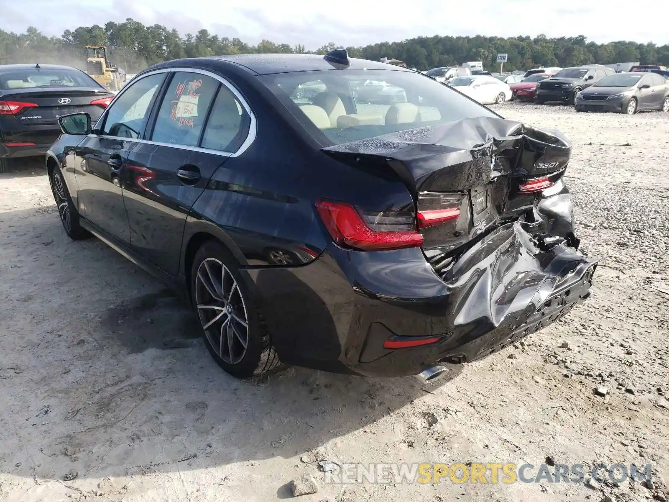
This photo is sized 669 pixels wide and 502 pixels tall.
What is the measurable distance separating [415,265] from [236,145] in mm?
1181

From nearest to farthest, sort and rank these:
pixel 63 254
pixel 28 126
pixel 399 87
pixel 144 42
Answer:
1. pixel 399 87
2. pixel 63 254
3. pixel 28 126
4. pixel 144 42

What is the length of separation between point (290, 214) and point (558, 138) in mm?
1573

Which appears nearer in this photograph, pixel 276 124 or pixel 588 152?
pixel 276 124

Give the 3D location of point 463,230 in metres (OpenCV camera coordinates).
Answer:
(0.60, -0.10, 2.41)

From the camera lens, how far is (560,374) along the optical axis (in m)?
2.92

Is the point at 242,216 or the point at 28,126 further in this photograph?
the point at 28,126

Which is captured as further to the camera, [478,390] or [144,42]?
[144,42]

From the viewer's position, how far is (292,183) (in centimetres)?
233

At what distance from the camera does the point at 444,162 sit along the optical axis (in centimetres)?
218

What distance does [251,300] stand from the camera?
2553mm

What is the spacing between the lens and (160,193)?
10.4 ft

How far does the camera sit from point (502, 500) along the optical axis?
6.94ft

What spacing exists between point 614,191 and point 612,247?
229 centimetres

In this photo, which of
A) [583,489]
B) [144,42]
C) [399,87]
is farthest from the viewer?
[144,42]

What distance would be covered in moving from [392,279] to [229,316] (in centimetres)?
112

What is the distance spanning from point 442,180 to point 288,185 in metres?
0.68

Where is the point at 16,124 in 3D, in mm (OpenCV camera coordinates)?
(-4561, -1812, 7465)

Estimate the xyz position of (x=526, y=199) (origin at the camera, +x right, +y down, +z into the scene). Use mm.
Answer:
(1035, -279, 2814)

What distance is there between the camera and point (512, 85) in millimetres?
24922

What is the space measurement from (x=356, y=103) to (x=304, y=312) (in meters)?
1.29

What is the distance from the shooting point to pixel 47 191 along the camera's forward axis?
23.7 ft

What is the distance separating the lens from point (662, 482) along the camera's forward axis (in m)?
2.18
